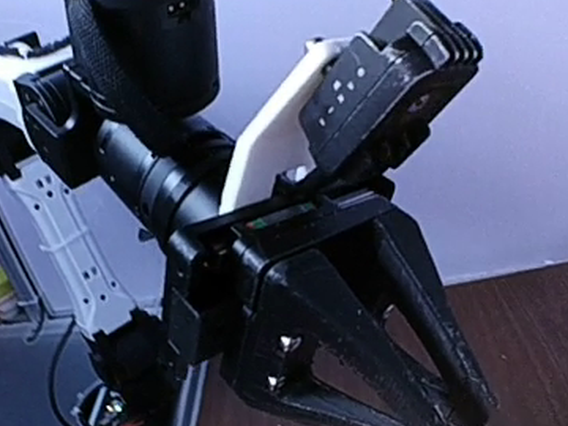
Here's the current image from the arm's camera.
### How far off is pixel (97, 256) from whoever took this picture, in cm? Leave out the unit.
54.4

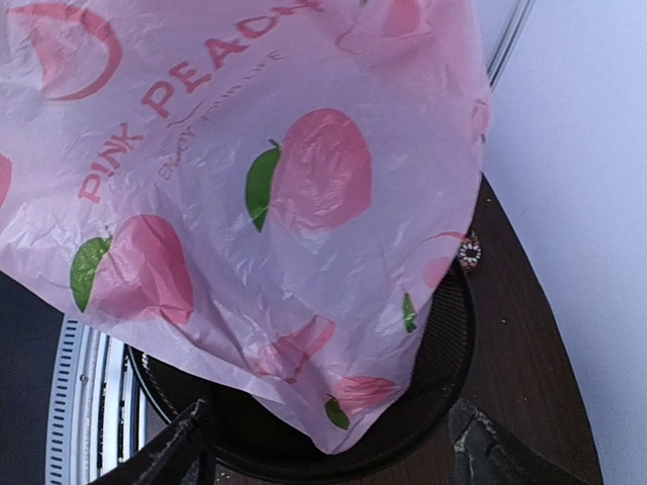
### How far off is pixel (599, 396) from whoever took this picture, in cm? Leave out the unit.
43.0

